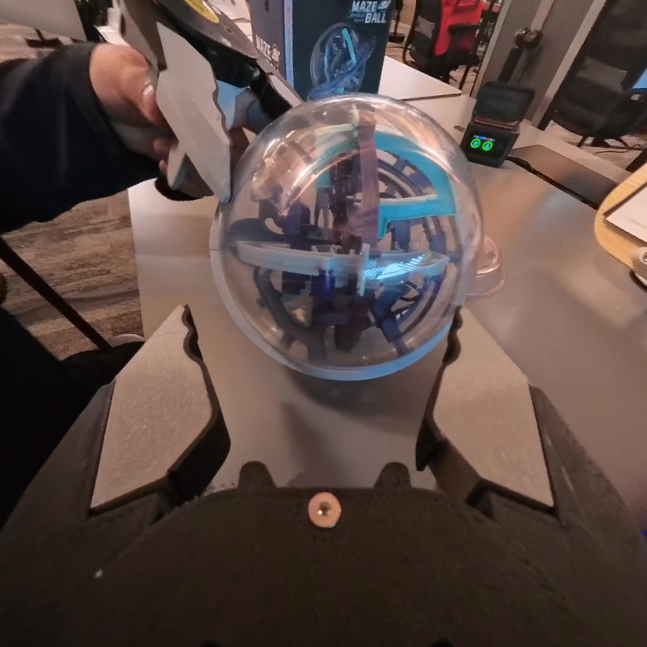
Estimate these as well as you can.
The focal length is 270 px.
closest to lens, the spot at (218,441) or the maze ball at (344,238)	spot at (218,441)
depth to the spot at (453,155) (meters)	0.127
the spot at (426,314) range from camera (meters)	0.136
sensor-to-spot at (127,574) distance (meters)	0.042
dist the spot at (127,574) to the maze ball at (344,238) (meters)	0.113
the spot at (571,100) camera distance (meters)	1.665
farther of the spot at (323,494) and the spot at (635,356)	spot at (635,356)
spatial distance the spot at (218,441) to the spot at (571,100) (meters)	2.624
